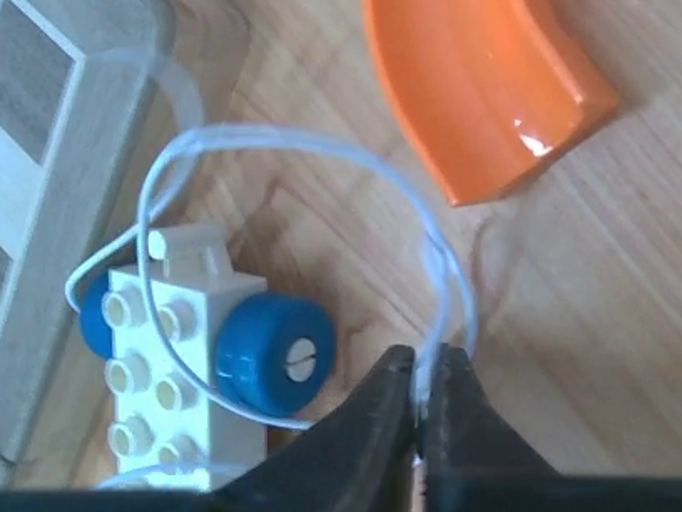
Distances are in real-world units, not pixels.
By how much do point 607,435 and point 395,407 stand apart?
5.5 centimetres

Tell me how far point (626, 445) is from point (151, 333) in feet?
0.348

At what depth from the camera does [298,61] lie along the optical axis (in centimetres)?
16.8

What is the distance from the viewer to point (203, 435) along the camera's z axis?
0.165m

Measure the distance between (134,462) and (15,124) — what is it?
90 mm

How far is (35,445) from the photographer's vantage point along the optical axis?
22.2cm

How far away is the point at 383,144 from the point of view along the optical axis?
15.8 centimetres

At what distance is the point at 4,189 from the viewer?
20.1cm

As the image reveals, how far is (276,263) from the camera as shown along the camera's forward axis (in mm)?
181

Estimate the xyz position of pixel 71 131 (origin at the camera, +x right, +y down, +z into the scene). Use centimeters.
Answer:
(-6.3, -2.9, 18.1)

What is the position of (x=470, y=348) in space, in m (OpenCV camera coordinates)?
(0.028, 0.020, 0.150)

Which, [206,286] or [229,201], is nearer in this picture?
[206,286]

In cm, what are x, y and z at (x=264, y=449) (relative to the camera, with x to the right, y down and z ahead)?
(-1.8, 4.7, 17.7)

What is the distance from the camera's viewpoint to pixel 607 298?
0.132 meters

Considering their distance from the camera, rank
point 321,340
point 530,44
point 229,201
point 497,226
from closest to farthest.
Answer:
point 530,44 < point 497,226 < point 321,340 < point 229,201

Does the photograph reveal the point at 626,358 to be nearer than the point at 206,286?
Yes

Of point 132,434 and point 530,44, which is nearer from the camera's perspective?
point 530,44

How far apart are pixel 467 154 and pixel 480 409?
51 mm

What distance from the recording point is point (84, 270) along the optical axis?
0.617 feet

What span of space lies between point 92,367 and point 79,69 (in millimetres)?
85

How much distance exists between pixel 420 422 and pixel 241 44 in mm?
105

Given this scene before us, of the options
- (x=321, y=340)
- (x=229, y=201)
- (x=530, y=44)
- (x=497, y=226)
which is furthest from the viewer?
(x=229, y=201)

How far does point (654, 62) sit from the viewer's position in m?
0.120
